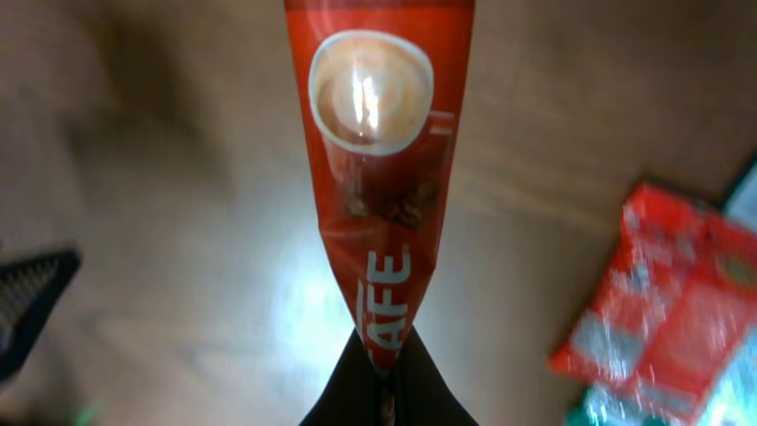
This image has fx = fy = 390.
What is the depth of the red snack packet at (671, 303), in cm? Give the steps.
Physical span ~ 15.2 cm
Endpoints: (626, 397), (715, 213)
Apparent span = sqrt((715 - 626)**2 + (397 - 213)**2) = 204 px
Depth = focal length * physical span / apparent span = 390 * 15.2 / 204 = 29.1 cm
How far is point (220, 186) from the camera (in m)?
0.341
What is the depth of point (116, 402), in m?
0.412
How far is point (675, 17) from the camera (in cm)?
26.5
